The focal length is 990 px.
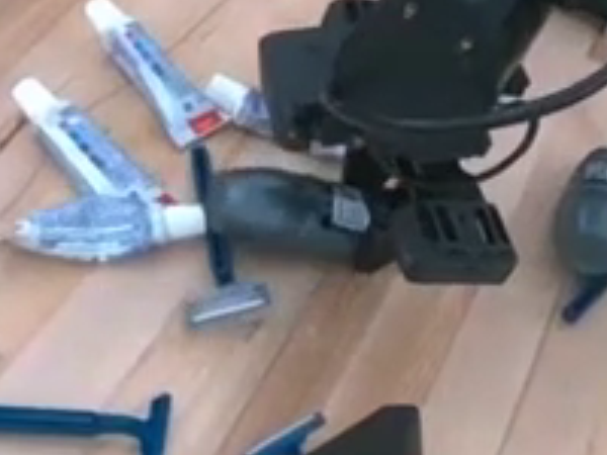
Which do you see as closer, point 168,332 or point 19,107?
point 168,332

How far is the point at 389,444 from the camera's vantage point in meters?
0.093

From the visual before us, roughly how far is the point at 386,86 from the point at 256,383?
0.177 m

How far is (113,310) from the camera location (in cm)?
51.1

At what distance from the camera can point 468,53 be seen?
14.53 inches

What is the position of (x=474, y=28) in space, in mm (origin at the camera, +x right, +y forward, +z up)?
(63, 363, 74)

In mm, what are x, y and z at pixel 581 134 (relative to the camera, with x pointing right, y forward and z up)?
(191, 664, 65)

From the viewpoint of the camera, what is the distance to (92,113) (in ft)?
1.935

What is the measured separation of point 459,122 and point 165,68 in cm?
25.6

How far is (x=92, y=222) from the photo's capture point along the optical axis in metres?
0.521

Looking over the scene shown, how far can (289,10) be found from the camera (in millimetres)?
681

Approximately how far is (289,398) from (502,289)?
0.146m

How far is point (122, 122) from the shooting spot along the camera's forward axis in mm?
589

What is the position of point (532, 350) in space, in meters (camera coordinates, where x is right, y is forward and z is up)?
(0.127, 0.539, -0.069)

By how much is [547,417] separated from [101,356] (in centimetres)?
22.4

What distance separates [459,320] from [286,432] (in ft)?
0.408

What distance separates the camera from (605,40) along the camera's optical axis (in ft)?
2.419

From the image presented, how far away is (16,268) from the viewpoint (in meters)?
0.517

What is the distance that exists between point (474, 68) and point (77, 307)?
0.781ft
